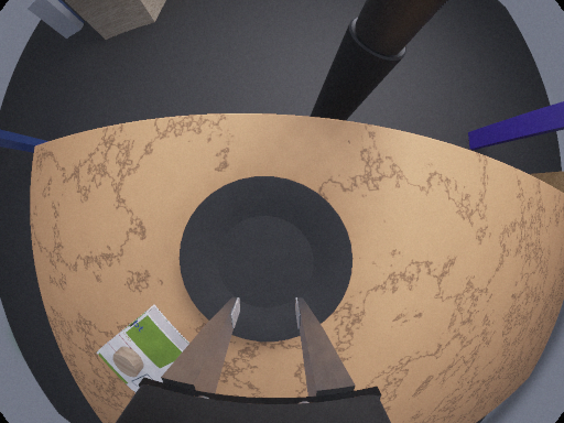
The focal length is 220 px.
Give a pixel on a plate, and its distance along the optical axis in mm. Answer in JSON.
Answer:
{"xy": [266, 256], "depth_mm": 229}

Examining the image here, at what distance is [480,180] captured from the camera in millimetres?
240

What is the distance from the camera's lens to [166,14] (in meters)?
0.976

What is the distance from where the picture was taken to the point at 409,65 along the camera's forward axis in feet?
3.459

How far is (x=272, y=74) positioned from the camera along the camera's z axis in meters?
1.035

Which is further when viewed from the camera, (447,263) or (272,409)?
(447,263)

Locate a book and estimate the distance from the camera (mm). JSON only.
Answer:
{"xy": [149, 345], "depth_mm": 211}

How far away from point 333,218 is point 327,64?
1.219 m

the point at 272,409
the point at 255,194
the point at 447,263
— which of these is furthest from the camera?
the point at 447,263

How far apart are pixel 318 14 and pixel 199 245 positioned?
1631 mm

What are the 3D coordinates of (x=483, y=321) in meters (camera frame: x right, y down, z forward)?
(0.403, 0.219, 0.254)

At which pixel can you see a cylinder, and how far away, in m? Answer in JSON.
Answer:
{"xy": [128, 361], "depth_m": 0.189}

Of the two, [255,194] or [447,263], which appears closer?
[255,194]

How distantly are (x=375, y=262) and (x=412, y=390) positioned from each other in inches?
12.34

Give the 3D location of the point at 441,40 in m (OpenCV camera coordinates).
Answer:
(1.361, -1.464, 1.050)

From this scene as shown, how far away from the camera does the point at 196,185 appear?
22.7cm

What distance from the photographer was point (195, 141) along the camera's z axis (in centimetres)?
22.5

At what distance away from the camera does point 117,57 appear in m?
0.979

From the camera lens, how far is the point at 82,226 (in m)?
0.223

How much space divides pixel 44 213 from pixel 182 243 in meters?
0.327
